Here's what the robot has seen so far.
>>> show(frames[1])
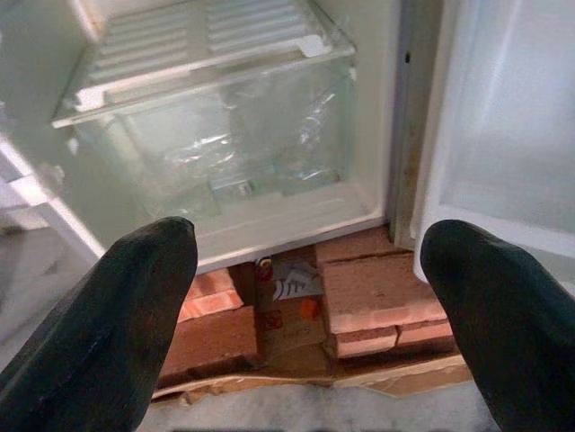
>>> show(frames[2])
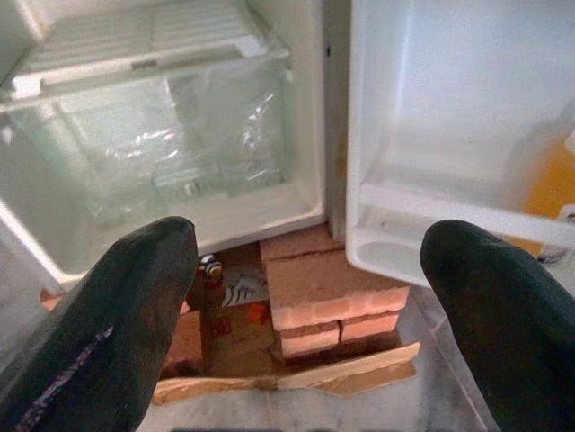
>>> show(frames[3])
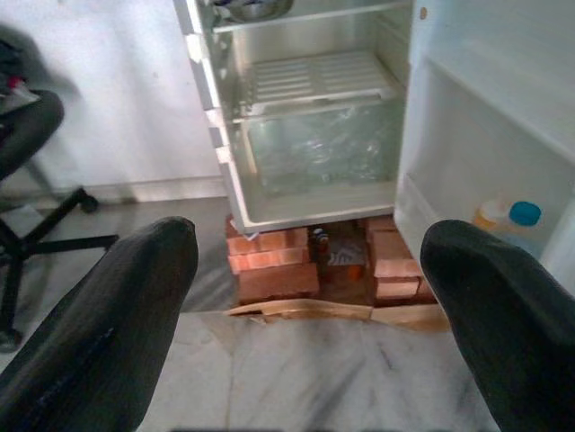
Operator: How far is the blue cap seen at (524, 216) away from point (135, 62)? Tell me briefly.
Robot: Around 100.9 cm, point to point.
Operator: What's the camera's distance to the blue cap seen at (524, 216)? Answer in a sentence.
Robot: Its depth is about 37.9 cm.
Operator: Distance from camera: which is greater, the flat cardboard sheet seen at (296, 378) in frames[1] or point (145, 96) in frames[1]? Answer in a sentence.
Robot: The flat cardboard sheet seen at (296, 378) in frames[1] lies farther out.
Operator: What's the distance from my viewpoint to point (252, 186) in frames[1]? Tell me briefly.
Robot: Approximately 58.8 cm.
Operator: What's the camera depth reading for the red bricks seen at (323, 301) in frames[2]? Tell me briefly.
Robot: 52.3 cm, roughly.
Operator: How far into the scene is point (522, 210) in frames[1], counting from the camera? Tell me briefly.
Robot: Somewhere near 34.4 cm.
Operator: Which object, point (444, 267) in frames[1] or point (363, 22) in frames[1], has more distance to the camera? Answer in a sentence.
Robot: I think point (363, 22) in frames[1].
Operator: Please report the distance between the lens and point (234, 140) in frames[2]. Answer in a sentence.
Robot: Point (234, 140) in frames[2] sits about 55.5 cm away.
